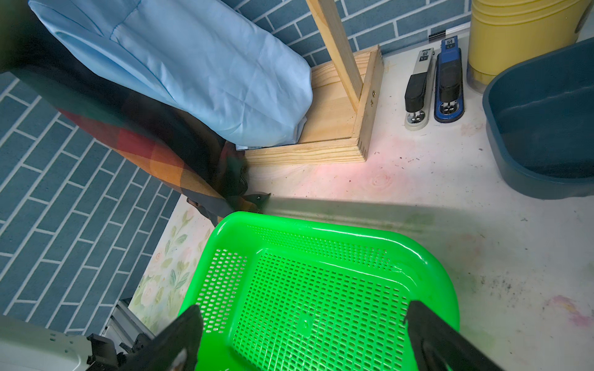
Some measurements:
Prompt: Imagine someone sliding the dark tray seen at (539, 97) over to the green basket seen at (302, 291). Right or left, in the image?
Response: Left

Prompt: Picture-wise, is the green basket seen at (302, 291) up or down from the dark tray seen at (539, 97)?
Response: Down

